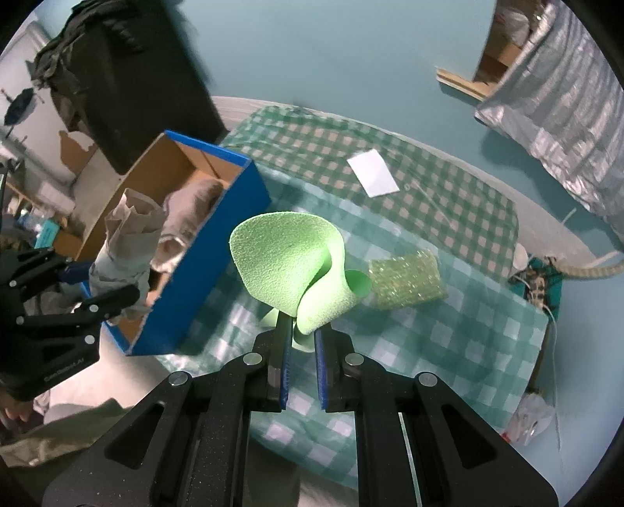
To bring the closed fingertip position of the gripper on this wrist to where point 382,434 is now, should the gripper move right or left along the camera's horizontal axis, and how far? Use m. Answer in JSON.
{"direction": "right", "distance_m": 0.019}

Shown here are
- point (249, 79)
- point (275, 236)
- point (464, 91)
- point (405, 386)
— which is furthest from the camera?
point (249, 79)

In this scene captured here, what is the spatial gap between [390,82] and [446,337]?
710 millimetres

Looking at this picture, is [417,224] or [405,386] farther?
[417,224]

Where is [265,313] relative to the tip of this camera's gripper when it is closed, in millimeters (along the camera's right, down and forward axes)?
(-55, 50, 203)

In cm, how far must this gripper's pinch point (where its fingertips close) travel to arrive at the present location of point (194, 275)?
21.6

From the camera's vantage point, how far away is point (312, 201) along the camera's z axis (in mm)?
382

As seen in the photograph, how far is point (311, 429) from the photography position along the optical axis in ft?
0.882

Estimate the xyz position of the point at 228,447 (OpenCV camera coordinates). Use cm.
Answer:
(-1.8, 4.7, 4.2)

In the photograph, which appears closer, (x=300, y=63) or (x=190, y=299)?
(x=190, y=299)

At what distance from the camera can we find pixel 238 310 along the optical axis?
0.338 metres

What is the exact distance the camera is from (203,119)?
1034 millimetres

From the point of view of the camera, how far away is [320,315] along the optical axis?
0.100 m

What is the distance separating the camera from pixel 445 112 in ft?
1.834

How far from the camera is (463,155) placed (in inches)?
26.07

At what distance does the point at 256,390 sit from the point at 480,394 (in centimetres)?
38.0

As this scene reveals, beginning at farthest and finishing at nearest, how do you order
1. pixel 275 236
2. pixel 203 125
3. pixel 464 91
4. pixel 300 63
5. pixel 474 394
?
pixel 203 125, pixel 300 63, pixel 464 91, pixel 474 394, pixel 275 236

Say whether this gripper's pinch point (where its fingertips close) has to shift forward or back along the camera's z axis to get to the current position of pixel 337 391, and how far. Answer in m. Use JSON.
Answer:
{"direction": "back", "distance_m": 0.061}

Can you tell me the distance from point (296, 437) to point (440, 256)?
13.51 inches

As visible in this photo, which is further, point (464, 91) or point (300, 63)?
point (300, 63)

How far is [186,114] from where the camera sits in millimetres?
918

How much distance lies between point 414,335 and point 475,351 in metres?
0.112

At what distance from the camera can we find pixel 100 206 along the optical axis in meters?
1.437

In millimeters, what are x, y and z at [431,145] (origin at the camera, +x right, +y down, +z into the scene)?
(465, -385, 713)

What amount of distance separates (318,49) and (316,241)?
0.786 metres

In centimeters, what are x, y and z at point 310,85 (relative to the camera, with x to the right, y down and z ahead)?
(2.9, -61.0, 73.0)

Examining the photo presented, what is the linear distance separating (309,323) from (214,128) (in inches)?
53.08
